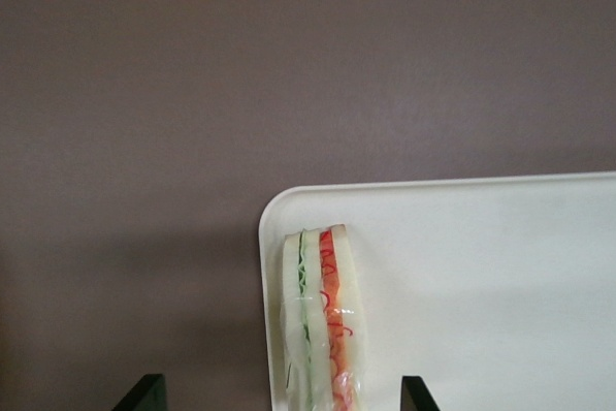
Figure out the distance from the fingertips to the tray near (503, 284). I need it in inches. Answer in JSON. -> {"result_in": 8.5}
